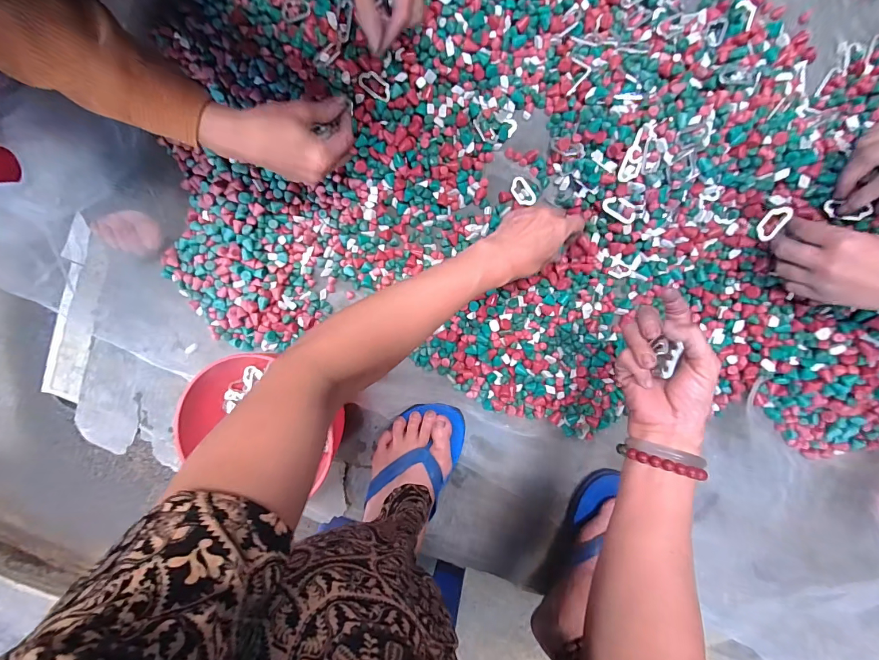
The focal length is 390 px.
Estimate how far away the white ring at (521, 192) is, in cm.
49.0
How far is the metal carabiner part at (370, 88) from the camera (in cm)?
44.0
